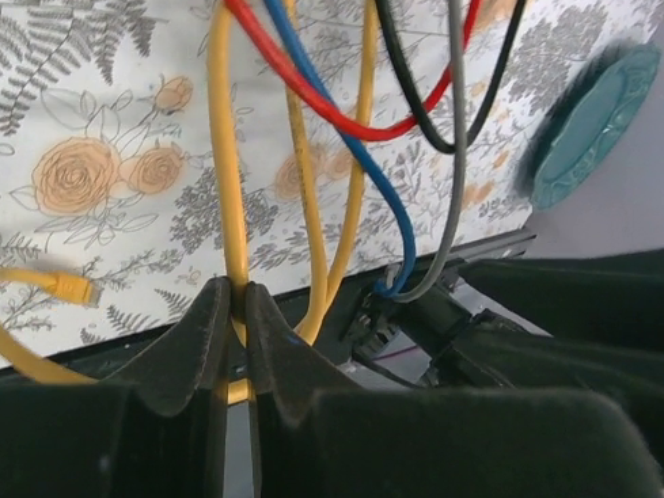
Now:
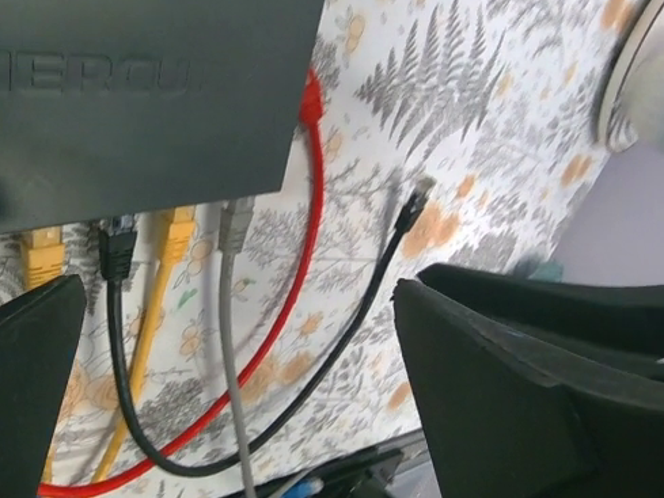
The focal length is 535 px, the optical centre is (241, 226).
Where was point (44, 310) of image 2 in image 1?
on the gripper
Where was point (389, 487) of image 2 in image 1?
[451, 294]
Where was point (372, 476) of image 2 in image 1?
[433, 283]
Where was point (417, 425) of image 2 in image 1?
[481, 235]
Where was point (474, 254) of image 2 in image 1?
[552, 33]
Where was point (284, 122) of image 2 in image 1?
out of view
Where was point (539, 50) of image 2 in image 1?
out of view
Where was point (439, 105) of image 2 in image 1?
out of view
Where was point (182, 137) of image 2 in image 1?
out of view
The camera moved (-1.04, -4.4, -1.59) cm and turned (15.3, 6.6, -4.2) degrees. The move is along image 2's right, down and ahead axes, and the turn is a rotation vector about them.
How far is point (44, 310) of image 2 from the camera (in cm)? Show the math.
Match in image 1: it moves with the camera, so can't triangulate
Estimated depth ≈ 12.2 cm
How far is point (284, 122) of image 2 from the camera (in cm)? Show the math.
Match in image 1: out of view, so can't triangulate
Estimated depth ≈ 22.1 cm
